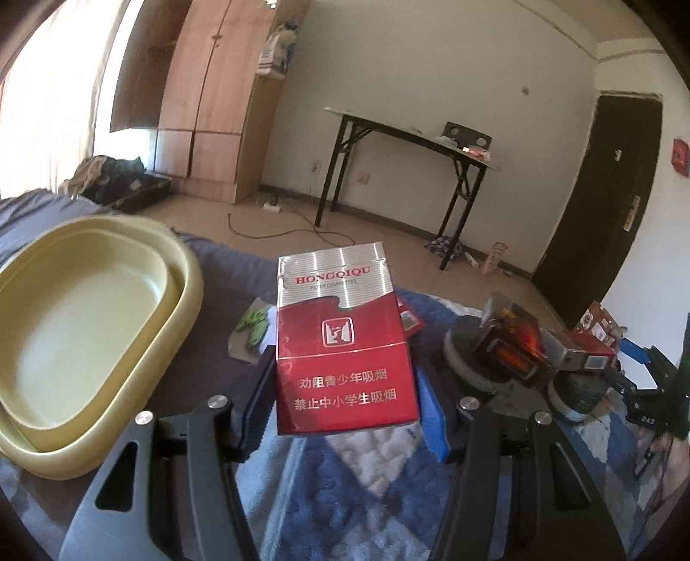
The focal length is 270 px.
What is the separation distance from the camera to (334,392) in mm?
91

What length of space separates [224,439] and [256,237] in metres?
1.34

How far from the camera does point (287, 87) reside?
1.48m

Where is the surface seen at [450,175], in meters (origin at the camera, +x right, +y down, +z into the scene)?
(0.783, -0.743, 1.678)

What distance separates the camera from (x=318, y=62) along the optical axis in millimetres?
1364

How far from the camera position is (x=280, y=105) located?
1552 mm

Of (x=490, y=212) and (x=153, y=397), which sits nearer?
(x=153, y=397)

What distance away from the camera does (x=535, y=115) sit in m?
1.29

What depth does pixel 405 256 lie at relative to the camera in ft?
5.18

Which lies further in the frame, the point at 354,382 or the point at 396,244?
the point at 396,244

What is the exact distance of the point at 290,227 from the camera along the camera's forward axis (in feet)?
4.89

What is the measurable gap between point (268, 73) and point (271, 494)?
5.411 ft

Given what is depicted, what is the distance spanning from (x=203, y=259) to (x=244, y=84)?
4.757ft

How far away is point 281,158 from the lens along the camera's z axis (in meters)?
1.76

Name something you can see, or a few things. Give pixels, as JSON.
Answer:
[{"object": "yellow basin", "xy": [86, 328]}, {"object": "dark door", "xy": [604, 207]}]

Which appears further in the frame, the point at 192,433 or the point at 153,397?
the point at 153,397

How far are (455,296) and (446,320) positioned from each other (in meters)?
1.20

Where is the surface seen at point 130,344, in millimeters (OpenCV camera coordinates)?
(-149, 46, 139)
